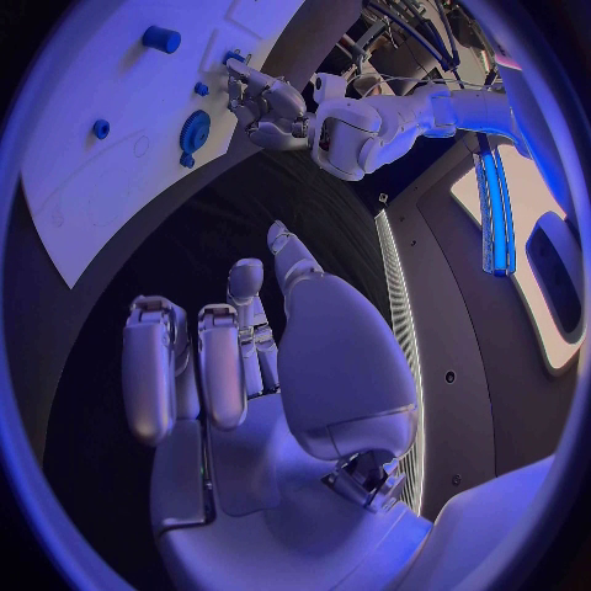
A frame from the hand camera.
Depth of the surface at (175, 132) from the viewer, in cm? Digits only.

15.9

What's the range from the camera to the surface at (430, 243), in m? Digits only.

1.536

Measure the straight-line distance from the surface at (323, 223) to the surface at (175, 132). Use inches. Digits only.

56.2

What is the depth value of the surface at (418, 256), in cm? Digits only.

163.3

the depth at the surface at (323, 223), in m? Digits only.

1.463

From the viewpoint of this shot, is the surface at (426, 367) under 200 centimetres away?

Yep.

